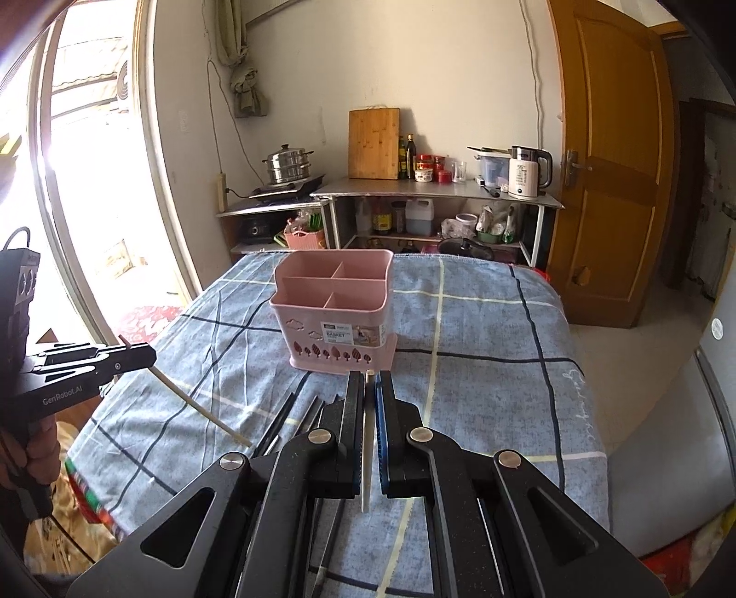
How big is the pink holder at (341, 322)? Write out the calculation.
Actual span ≈ 17.2 cm
Edges: (329, 250), (336, 373)
Apparent span = √((336 − 329)² + (373 − 250)²) = 123 px
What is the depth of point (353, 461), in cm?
7.2
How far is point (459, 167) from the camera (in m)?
1.35
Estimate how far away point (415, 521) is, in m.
0.21
